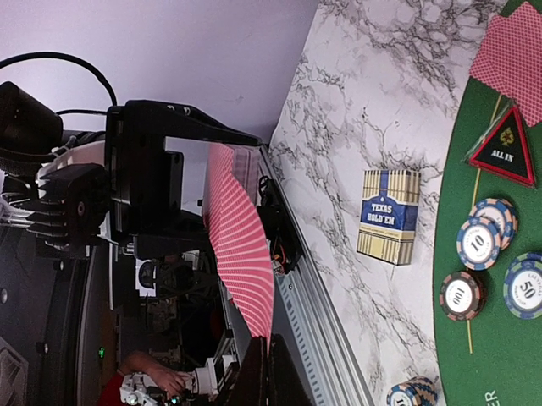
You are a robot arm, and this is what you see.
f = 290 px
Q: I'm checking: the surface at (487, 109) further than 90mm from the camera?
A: yes
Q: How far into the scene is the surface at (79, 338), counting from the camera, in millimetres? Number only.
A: 3593
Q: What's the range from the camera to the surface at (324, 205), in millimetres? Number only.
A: 415
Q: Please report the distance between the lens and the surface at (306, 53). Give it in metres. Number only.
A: 0.492
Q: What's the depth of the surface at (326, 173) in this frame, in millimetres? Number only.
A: 414
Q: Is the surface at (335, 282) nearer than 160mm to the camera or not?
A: no
